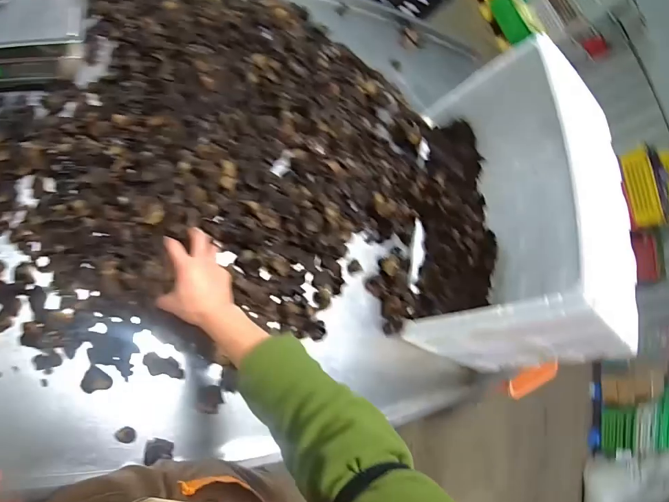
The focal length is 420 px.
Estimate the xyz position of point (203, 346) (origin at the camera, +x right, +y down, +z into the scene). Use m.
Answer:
(-0.203, 0.151, 0.630)

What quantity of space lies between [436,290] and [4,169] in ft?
2.686

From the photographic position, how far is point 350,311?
794 millimetres

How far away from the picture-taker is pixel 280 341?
0.476 metres

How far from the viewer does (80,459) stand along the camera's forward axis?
48.0cm

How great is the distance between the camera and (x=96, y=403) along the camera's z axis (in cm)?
51.0

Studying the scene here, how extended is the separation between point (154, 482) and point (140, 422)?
171mm

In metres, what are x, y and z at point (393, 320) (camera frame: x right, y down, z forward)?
(0.126, 0.139, 0.857)

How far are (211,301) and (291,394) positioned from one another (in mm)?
187

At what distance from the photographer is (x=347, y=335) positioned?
2.546ft

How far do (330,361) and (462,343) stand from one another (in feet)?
0.912

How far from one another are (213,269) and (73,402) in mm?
287

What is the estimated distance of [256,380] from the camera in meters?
0.460

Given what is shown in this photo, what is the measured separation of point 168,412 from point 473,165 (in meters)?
0.885

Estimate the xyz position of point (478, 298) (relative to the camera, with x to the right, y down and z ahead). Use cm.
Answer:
(28.8, 8.6, 79.4)

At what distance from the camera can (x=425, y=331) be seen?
81.0cm

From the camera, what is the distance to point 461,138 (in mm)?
1029

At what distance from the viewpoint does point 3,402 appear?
0.443m
